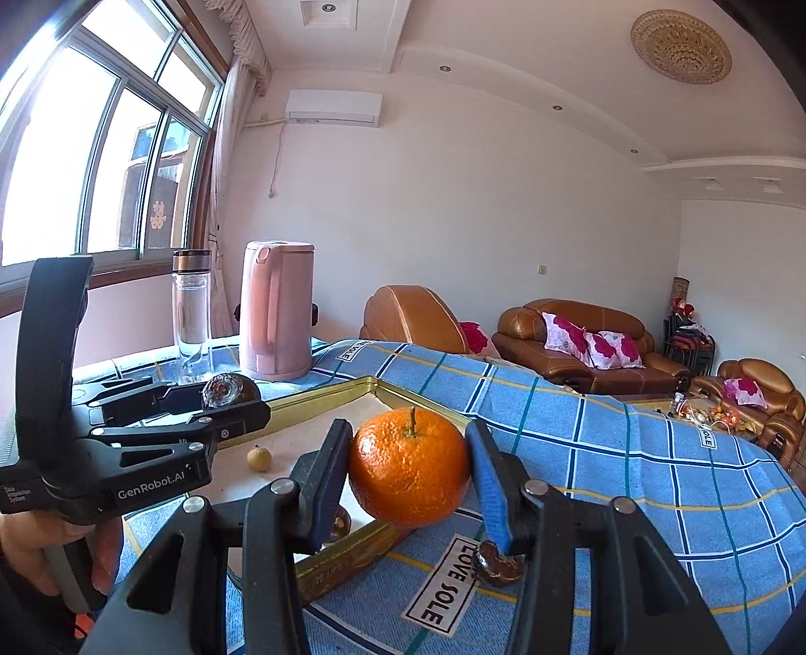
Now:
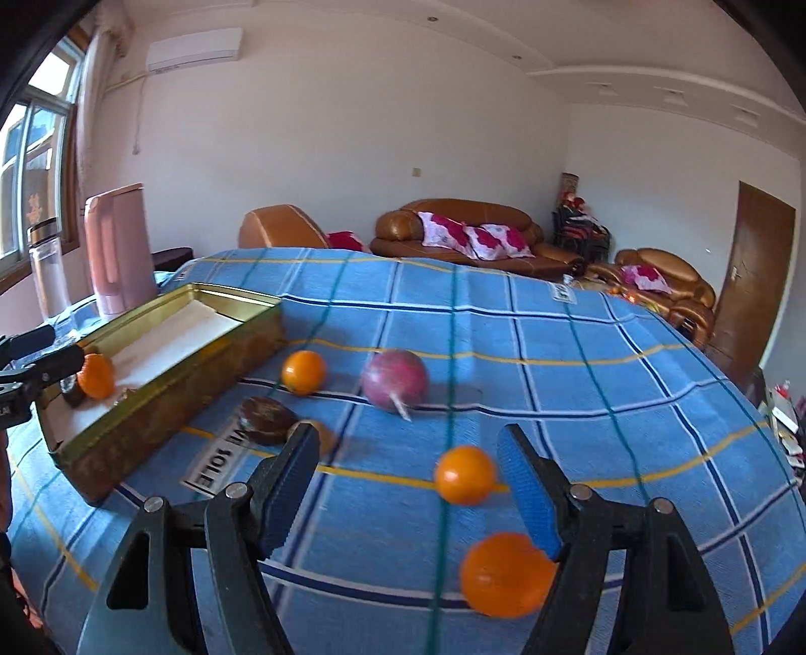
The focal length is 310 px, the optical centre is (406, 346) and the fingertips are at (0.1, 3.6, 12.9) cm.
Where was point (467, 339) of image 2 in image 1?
[639, 484]
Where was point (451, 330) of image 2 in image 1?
[626, 474]
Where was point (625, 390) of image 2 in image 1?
[746, 532]
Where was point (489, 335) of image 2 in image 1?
[654, 481]
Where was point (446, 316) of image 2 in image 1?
[622, 460]
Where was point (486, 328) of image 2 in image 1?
[652, 474]
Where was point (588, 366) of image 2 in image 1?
[723, 511]
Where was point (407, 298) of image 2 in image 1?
[590, 438]
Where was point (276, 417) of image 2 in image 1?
[518, 565]
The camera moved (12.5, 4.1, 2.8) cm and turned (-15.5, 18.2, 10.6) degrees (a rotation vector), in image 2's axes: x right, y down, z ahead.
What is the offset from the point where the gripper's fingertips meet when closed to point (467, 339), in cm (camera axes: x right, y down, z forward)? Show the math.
In image 1: (639, 484)
Lens distortion: too large to triangulate
Depth ≈ 33.3 cm
Right of the camera = (x − centre x) × depth ÷ focal length = (467 − 406) × 33.3 ÷ 310 = 6.6 cm
Down from the camera = (y − centre y) × depth ÷ focal length = (339 − 346) × 33.3 ÷ 310 = -0.8 cm
Offset = (right, down, depth) − fingertips = (6.6, -0.8, 33.3) − (0.1, 3.6, 12.9) = (6.5, -4.4, 20.4) cm
Would the fingertips close on that exact spot? no
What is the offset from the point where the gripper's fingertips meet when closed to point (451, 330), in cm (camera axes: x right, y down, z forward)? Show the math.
In image 1: (626, 474)
Lens distortion: too large to triangulate
Depth ≈ 34.8 cm
Right of the camera = (x − centre x) × depth ÷ focal length = (451 − 406) × 34.8 ÷ 310 = 5.1 cm
Down from the camera = (y − centre y) × depth ÷ focal length = (330 − 346) × 34.8 ÷ 310 = -1.8 cm
Offset = (right, down, depth) − fingertips = (5.1, -1.8, 34.8) − (0.1, 3.6, 12.9) = (5.0, -5.4, 21.9) cm
Would the fingertips close on that exact spot? no
